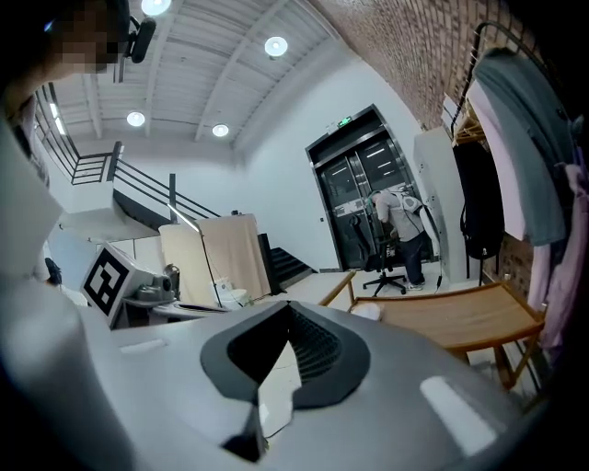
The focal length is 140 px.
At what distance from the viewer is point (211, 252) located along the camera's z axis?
2371 mm

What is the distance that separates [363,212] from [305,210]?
1.407 meters

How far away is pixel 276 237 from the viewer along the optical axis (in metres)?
4.291

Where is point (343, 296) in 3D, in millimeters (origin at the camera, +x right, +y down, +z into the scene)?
(782, 944, 1908)

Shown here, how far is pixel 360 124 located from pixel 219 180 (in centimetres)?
441.3

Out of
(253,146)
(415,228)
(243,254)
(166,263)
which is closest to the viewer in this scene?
(415,228)

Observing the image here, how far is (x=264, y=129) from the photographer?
4.000 metres

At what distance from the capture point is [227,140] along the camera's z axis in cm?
475.9

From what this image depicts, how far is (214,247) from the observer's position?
95.39 inches

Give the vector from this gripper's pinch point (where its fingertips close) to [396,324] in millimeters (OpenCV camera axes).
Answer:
(350, 244, 238)

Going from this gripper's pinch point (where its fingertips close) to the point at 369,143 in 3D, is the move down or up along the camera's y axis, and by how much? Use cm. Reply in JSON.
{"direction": "up", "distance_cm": 194.4}

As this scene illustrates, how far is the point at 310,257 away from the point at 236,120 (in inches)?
209.65

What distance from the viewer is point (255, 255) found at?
2.863 m

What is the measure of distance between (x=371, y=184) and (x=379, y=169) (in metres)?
0.344

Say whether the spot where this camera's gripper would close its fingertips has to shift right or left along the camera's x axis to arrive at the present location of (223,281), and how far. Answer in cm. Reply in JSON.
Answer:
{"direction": "left", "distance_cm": 116.2}

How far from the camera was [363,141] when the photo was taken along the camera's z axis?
2336mm

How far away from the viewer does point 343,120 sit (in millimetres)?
2456

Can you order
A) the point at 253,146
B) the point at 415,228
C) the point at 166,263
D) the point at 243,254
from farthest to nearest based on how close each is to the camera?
the point at 253,146, the point at 243,254, the point at 166,263, the point at 415,228

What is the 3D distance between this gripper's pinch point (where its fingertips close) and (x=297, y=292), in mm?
2778

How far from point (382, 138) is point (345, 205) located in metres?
1.637

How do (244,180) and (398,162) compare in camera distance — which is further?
(244,180)

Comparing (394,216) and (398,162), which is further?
(398,162)

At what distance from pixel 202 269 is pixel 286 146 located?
3687 mm

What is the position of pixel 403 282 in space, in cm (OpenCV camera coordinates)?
(161.1, 70.8, 162.5)

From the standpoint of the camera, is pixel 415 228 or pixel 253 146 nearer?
pixel 415 228

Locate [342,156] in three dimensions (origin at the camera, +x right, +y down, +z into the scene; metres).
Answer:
(1.165, -1.745, 2.823)

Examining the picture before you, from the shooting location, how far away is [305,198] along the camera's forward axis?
346.6cm
